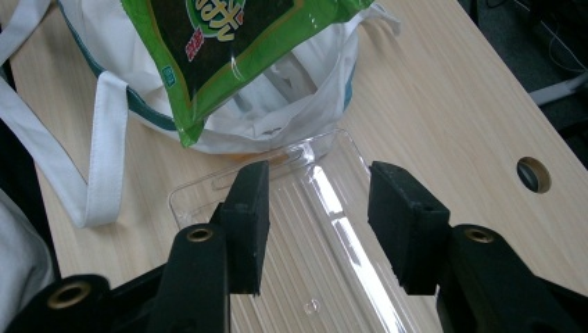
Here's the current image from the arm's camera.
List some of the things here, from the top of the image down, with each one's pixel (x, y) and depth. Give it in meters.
1. green snack bag: [203, 52], 0.164 m
2. white tote bag: [304, 93], 0.333 m
3. clear plastic tray: [326, 269], 0.295 m

